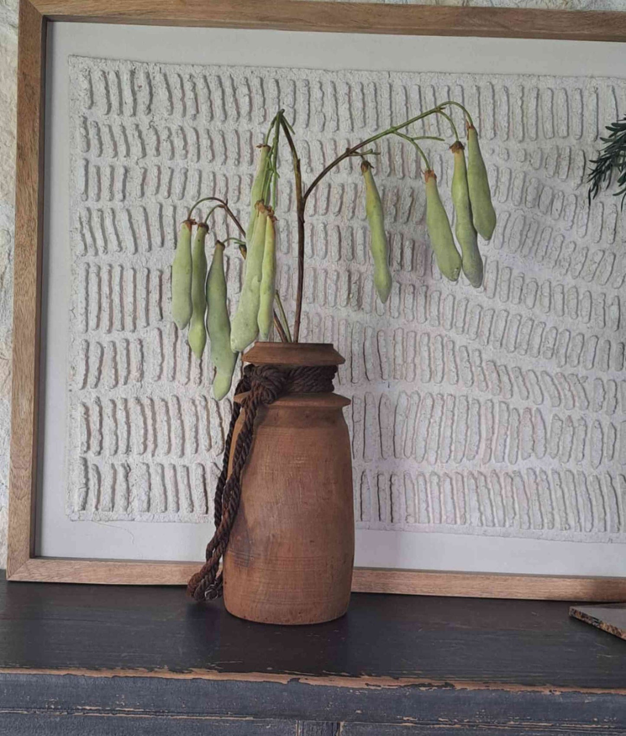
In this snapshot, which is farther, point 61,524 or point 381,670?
point 61,524

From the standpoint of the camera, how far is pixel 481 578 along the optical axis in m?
0.78

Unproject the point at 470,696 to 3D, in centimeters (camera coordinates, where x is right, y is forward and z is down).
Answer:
(11, 55, 23)

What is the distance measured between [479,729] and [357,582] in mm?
245

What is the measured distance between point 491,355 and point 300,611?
32cm

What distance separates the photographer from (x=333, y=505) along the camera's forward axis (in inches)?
26.5

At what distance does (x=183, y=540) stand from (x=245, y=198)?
35 centimetres

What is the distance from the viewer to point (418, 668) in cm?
59

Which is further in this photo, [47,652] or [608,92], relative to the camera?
[608,92]

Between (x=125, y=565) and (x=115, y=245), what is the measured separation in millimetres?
323

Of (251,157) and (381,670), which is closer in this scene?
(381,670)

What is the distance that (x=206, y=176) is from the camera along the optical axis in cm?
82

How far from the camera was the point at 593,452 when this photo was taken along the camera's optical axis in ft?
2.64

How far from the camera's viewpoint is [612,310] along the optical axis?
810 mm

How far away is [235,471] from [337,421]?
0.33 feet

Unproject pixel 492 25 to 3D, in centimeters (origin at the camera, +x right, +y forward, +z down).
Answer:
(18, 80, -34)

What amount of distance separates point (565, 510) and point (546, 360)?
0.15 meters

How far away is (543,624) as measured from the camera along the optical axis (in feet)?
2.32

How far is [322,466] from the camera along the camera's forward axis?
0.67 meters

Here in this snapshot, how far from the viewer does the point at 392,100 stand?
2.66ft

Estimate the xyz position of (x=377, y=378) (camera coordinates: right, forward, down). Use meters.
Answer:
(0.07, 0.81, 0.01)
